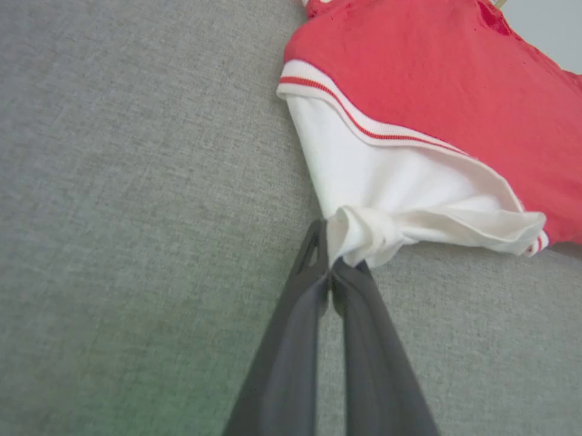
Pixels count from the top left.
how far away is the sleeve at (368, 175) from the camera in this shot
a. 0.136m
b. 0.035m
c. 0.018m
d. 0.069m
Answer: a
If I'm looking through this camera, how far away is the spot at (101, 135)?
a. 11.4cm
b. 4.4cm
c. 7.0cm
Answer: a
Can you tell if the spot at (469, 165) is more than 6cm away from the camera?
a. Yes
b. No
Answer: a
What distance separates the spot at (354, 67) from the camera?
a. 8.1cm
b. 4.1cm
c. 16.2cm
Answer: c
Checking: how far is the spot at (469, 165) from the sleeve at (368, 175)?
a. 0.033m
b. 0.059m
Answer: b
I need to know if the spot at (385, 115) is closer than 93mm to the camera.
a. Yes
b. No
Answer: b
